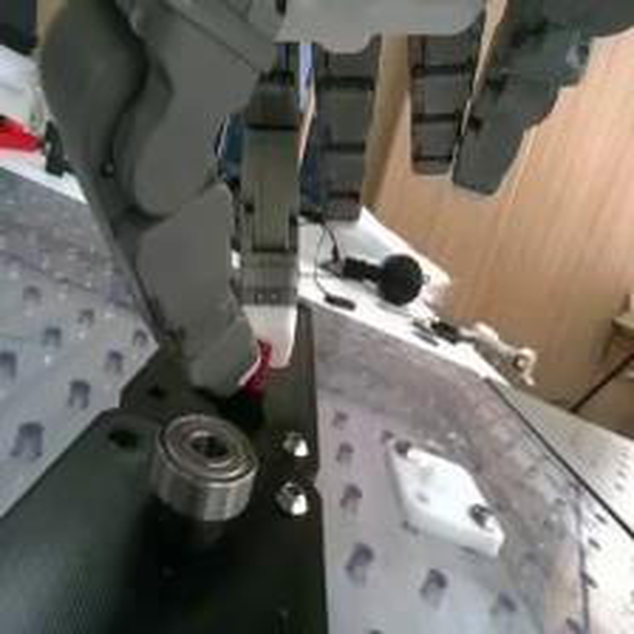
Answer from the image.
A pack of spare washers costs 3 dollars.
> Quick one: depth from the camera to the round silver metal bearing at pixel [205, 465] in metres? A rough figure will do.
roughly 0.09 m
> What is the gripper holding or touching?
It seems to be pinching a small red item between its fingertips.
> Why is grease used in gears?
Grease reduces friction and wear between the moving teeth.
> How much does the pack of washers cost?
3 dollars
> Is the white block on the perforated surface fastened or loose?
Seemingly fastened with screws
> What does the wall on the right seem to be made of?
Light brown wood
